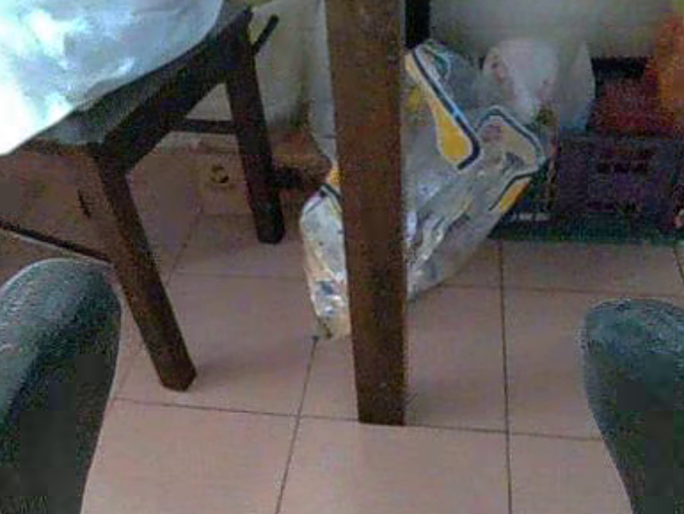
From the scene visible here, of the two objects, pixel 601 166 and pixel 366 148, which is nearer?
pixel 366 148

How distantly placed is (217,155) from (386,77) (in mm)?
636

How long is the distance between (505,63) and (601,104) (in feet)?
0.551

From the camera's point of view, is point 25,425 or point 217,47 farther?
point 217,47

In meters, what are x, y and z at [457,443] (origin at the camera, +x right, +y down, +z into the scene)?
(0.143, 0.233, 0.905)

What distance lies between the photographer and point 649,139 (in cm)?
106.2

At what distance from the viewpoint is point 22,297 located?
83 millimetres

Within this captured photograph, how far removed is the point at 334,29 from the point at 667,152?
0.686 metres

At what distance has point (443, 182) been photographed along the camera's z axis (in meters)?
0.967

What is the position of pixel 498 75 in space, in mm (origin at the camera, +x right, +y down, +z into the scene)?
(223, -259, 1050)

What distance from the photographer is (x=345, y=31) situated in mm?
580

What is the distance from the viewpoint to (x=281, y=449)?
0.911 meters

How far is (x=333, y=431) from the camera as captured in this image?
0.927 meters

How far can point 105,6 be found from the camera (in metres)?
0.763

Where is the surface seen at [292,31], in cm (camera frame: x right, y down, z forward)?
(-7.7, -34.7, 111.5)

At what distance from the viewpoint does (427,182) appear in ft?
3.235

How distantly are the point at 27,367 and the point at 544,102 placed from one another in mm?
1095

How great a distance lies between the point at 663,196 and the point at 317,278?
1.783 feet

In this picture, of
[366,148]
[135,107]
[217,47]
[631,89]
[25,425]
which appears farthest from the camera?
[631,89]

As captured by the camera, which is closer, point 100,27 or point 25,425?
point 25,425

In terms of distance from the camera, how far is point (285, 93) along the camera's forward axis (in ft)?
3.878

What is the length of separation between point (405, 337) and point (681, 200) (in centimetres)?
55.8

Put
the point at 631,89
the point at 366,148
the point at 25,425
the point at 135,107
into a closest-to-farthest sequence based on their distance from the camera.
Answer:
the point at 25,425 < the point at 366,148 < the point at 135,107 < the point at 631,89
